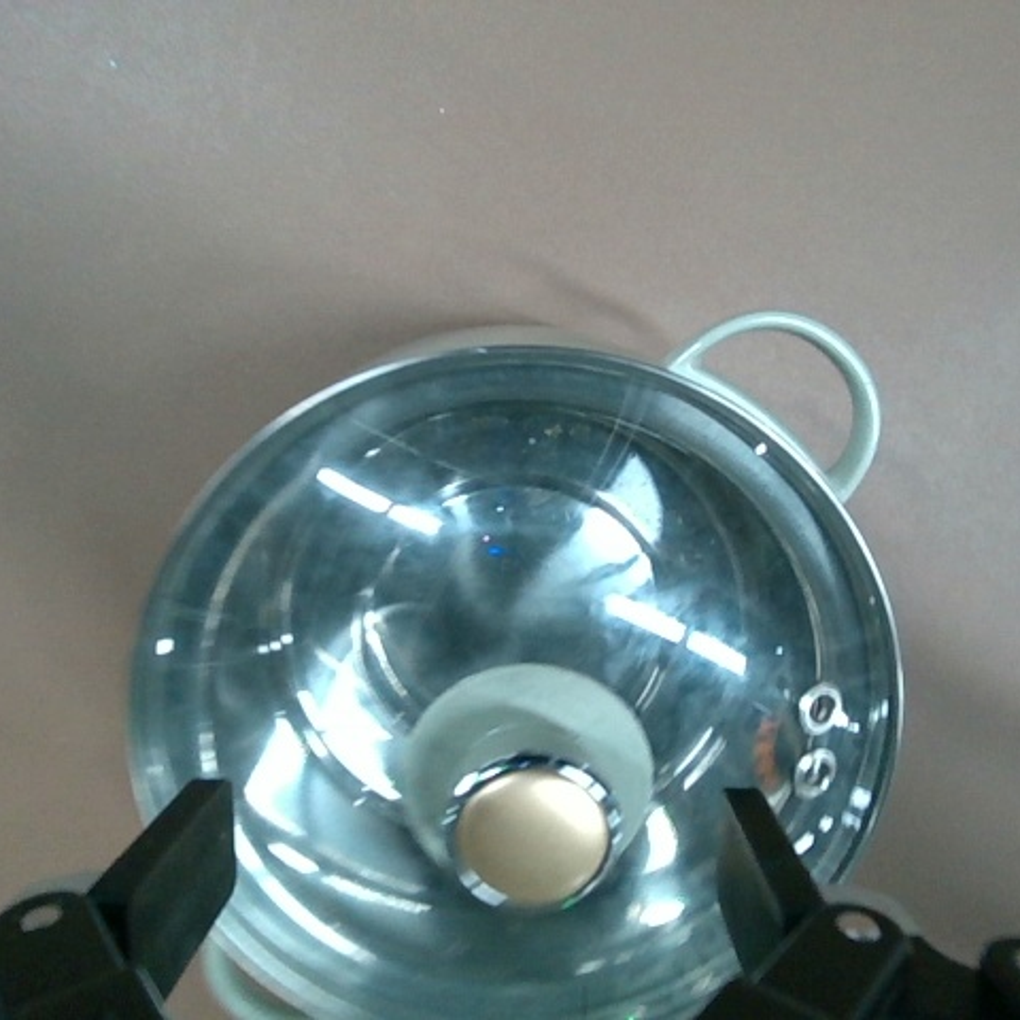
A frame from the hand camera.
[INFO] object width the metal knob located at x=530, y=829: 3.8 cm
